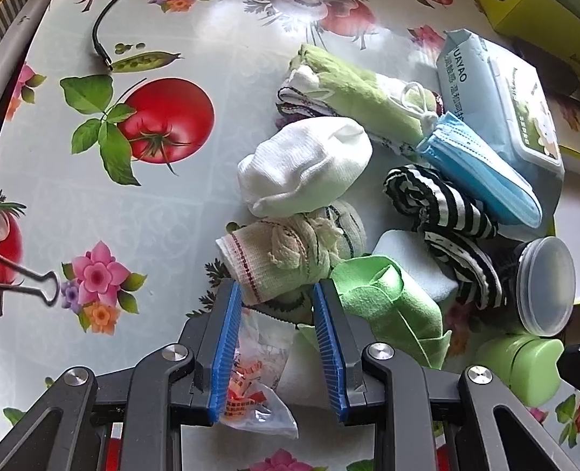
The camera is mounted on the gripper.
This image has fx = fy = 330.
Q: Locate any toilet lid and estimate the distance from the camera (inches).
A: Toilet lid not found
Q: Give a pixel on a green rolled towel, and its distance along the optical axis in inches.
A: (x=352, y=91), 7.5 inches
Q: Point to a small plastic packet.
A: (x=255, y=382)
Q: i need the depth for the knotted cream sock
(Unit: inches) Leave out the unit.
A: 6.5
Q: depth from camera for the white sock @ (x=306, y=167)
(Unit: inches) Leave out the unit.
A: 5.5
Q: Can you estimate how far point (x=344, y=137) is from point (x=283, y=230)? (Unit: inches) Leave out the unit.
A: 2.2
